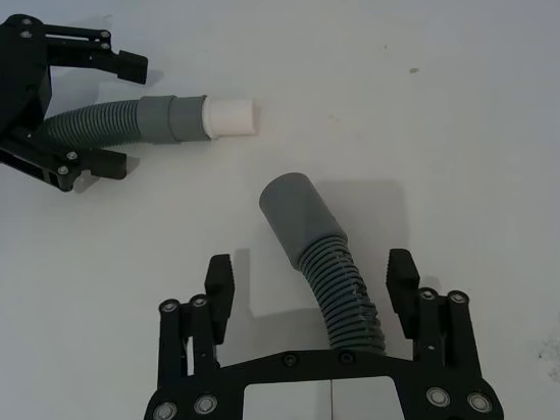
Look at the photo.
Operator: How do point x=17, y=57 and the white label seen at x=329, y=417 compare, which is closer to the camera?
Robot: the white label seen at x=329, y=417
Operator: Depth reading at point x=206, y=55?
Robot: 26.0 centimeters
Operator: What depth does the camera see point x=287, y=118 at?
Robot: 22.3 centimeters
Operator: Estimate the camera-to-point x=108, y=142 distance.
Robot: 22.3 centimeters
